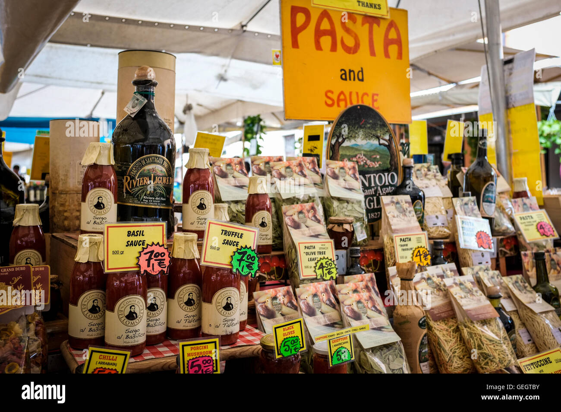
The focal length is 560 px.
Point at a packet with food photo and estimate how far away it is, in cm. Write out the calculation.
Location: (442, 324)
Edge pixels: (427, 267), (458, 372)
Apparent size = sqrt((458 - 427)^2 + (372 - 267)^2) = 109 px
Actual size: about 24.5 cm
Depth = focal length * actual size / apparent size = 560 * 24.5 / 109 = 125.9 cm
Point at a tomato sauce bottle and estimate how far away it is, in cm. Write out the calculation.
Location: (87, 294)
Edge pixels: (84, 348), (91, 234)
Apparent size = sqrt((91 - 84)^2 + (348 - 234)^2) = 114 px
Actual size: about 19.1 cm
Depth = focal length * actual size / apparent size = 560 * 19.1 / 114 = 93.8 cm
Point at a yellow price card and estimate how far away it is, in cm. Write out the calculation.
Location: (129, 243)
Edge pixels: (104, 259), (165, 222)
Apparent size = sqrt((165 - 104)^2 + (259 - 222)^2) = 71 px
Actual size: about 11.6 cm
Depth = focal length * actual size / apparent size = 560 * 11.6 / 71 = 91.5 cm
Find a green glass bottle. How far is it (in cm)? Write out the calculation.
Location: (482, 182)
Edge pixels: (479, 137), (491, 227)
Apparent size = sqrt((491 - 479)^2 + (227 - 137)^2) = 91 px
Actual size: about 25.9 cm
Depth = focal length * actual size / apparent size = 560 * 25.9 / 91 = 159.4 cm
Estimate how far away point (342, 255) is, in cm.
127.5
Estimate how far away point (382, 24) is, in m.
1.750
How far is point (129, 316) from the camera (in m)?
0.908
